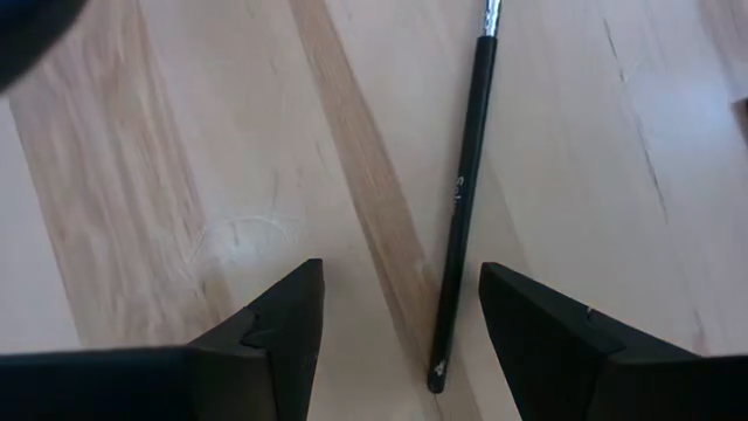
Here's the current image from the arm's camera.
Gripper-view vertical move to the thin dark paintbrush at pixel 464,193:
up
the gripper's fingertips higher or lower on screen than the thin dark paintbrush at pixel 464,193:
lower
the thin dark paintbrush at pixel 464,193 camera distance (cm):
11.1
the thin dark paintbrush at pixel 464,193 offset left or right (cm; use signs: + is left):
-1.6
